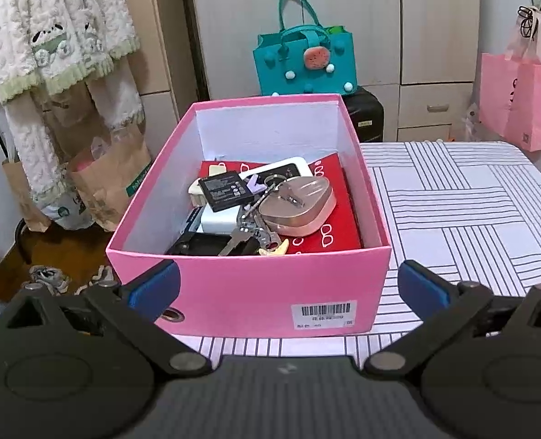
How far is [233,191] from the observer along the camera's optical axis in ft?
1.29

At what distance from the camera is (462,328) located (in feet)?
0.23

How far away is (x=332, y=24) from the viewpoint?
101.0 centimetres

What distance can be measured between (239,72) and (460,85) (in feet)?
2.92

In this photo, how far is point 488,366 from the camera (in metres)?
0.05

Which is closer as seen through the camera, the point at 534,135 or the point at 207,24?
the point at 534,135

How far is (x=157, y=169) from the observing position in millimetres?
336

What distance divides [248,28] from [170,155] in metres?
0.85

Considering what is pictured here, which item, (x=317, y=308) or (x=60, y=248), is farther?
(x=60, y=248)

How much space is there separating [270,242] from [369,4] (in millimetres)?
1019

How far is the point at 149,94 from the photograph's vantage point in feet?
4.12

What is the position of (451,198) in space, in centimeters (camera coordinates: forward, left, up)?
(41.5, -24.5, 2.5)

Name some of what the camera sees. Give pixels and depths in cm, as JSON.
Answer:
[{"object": "pink rounded case", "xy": [299, 205], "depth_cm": 35.4}, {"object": "black battery", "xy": [226, 189], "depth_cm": 39.6}, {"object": "pink box", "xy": [249, 290], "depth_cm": 24.5}, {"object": "red flat case", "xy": [336, 221], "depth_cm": 35.8}, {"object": "striped table", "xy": [486, 212], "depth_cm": 38.4}, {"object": "robe", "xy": [53, 30], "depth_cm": 69.8}]

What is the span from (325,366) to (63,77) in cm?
102.8

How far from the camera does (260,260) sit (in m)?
0.22

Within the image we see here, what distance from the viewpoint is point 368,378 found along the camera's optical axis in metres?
0.06

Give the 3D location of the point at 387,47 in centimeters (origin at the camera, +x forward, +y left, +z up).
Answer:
(106.2, -42.2, 61.3)
